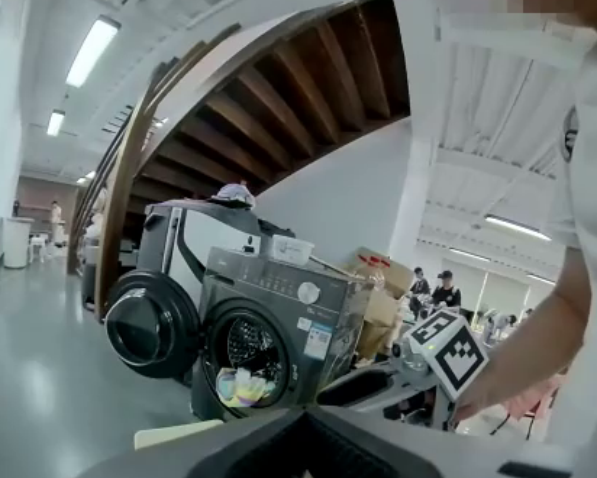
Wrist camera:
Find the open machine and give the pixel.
(297, 309)
